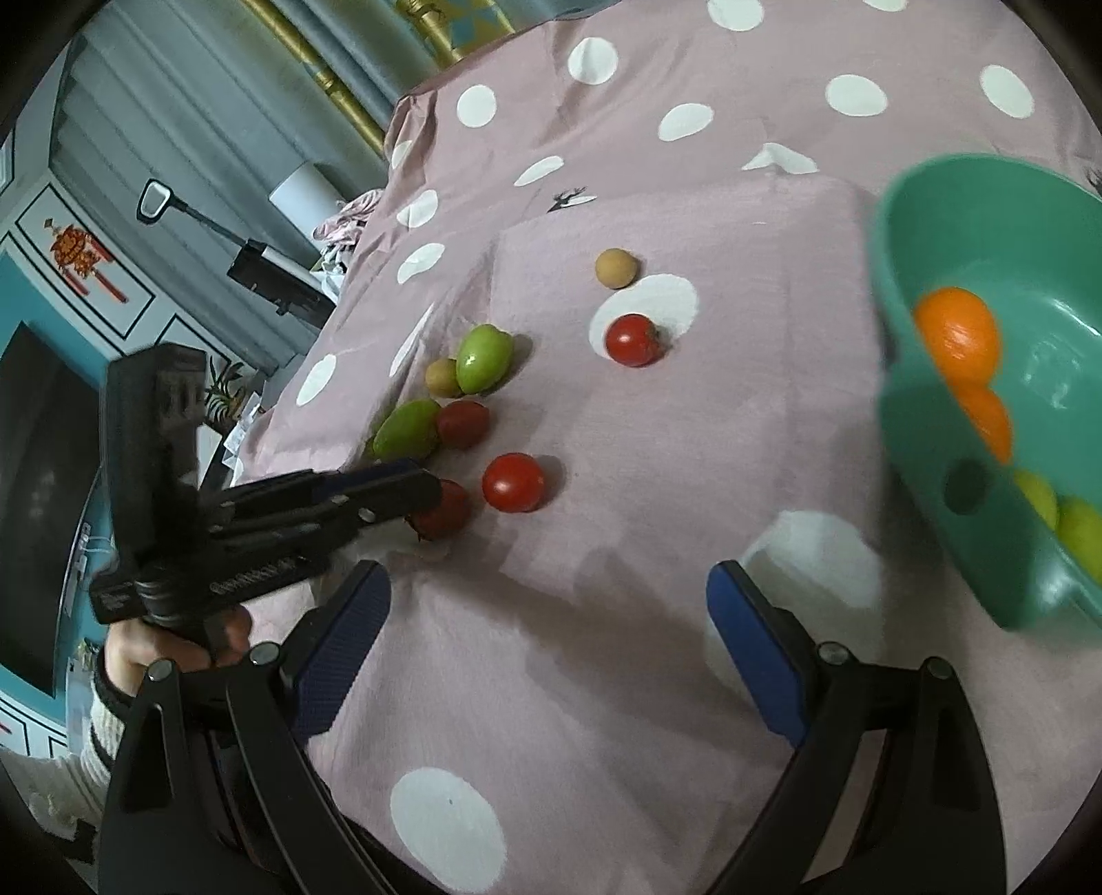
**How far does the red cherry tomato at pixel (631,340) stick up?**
19 millimetres

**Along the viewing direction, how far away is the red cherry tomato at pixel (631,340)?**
202 millimetres

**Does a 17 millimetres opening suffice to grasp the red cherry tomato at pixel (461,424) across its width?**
No

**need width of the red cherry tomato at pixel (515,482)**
30 millimetres

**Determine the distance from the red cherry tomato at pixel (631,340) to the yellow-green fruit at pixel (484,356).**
93 millimetres

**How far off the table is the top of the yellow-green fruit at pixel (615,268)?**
16 millimetres

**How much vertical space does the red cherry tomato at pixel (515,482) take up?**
20 millimetres

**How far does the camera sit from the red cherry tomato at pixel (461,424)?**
236 millimetres

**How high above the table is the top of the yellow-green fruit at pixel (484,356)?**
24 millimetres

